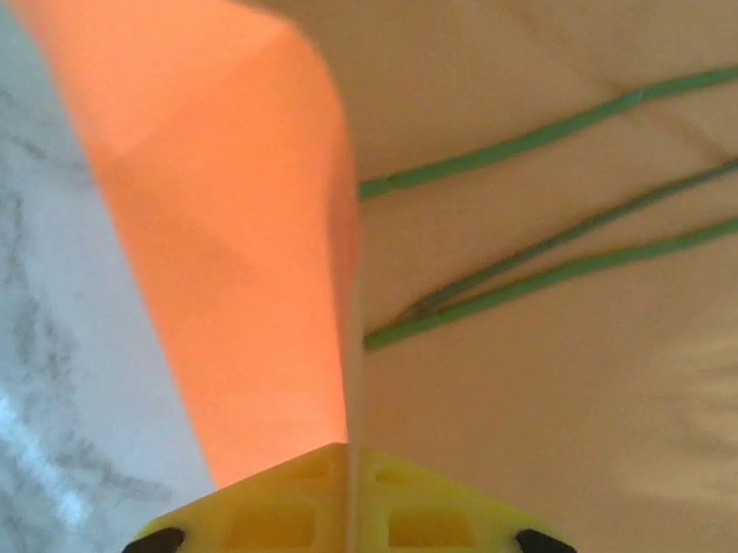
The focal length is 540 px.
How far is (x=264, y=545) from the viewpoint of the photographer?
0.073m

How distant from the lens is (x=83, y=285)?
0.157m

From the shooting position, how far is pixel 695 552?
0.805 feet

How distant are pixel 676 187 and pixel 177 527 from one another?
227mm

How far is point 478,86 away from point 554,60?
0.109 feet

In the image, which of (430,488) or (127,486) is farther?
(127,486)

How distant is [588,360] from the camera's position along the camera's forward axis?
217mm

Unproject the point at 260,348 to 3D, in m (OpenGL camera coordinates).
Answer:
(-0.036, -0.023, -0.175)

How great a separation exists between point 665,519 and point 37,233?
26.9 cm

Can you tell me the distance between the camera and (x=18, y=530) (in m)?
0.158

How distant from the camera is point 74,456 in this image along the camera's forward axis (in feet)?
0.527

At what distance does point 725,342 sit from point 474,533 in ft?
0.737

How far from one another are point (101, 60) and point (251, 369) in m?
0.105

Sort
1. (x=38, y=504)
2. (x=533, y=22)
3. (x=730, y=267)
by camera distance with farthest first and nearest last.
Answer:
(x=730, y=267) > (x=533, y=22) > (x=38, y=504)

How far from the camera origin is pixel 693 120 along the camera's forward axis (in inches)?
8.72

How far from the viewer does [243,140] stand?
16.7cm

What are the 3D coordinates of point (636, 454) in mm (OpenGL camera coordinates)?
(112, -75, -230)

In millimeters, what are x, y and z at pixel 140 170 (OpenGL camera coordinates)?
(-69, 32, -159)

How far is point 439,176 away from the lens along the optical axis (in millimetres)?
189

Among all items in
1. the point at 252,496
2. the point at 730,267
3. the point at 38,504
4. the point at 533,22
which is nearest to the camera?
the point at 252,496

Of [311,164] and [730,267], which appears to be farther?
[730,267]

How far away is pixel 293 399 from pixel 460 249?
0.259 ft

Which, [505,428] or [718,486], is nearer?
[505,428]
